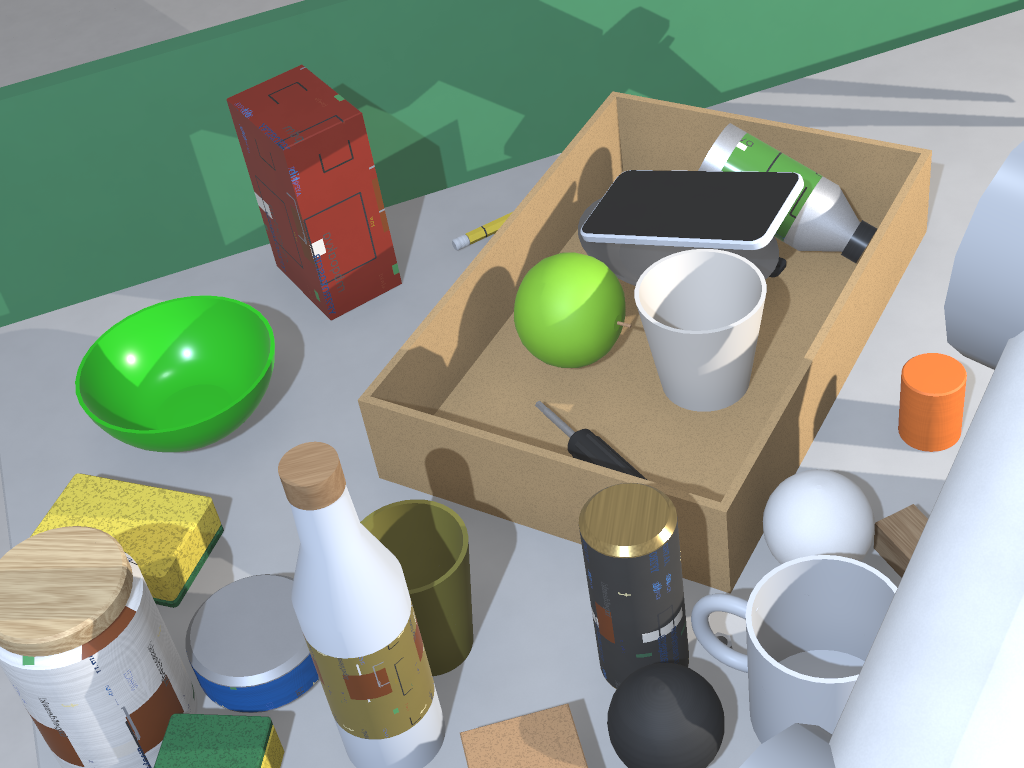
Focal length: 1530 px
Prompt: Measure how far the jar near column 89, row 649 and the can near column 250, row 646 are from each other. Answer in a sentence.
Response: It comes to 0.120 metres.

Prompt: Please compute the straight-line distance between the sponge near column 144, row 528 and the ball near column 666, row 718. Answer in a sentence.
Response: My estimate is 0.382 metres.

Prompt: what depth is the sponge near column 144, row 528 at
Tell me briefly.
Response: 0.999 metres or so.

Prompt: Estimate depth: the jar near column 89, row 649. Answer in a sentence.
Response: I'd say 0.818 metres.

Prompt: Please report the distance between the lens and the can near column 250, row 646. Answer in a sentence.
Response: It's about 0.915 metres away.

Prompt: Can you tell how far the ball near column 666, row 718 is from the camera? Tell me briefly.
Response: Around 0.811 metres.

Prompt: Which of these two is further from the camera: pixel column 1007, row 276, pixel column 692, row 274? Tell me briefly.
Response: Farther: pixel column 692, row 274

